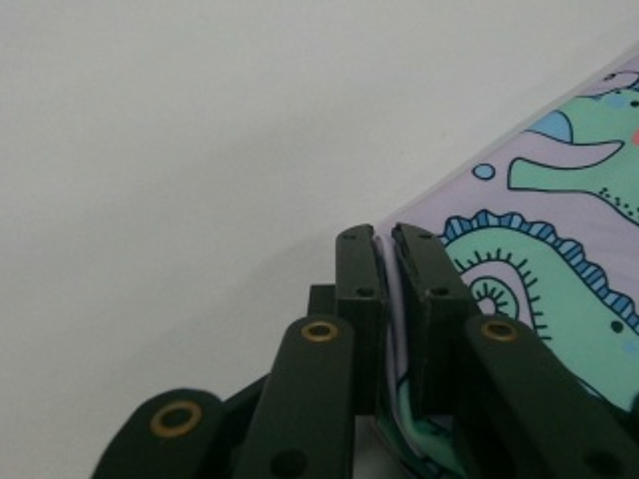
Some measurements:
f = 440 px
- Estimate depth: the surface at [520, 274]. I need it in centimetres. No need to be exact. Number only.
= 9
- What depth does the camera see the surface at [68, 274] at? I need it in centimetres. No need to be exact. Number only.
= 12
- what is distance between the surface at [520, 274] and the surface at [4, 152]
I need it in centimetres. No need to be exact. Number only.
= 15
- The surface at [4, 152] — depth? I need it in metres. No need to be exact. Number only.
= 0.14
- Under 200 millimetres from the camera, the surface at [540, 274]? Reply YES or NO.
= YES
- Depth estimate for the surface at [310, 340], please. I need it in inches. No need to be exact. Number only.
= 3
